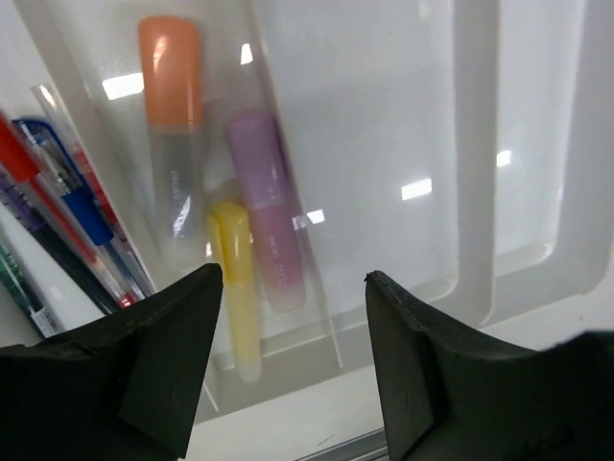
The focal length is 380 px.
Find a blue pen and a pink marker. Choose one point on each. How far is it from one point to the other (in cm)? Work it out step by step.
Blue pen: at (45, 143), depth ~ 16.7 cm
Pink marker: at (252, 134), depth ~ 17.4 cm
Gap in the image plane ~ 9.2 cm
Depth gap = 17.4 - 16.7 = 0.7 cm
Straight-line distance = sqrt(gap in the image plane**2 + depth gap**2) = sqrt(9.2**2 + 0.7**2) = 9.2 cm
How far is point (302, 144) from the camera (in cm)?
19.9
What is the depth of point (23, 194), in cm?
17.4
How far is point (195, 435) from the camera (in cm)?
27.9
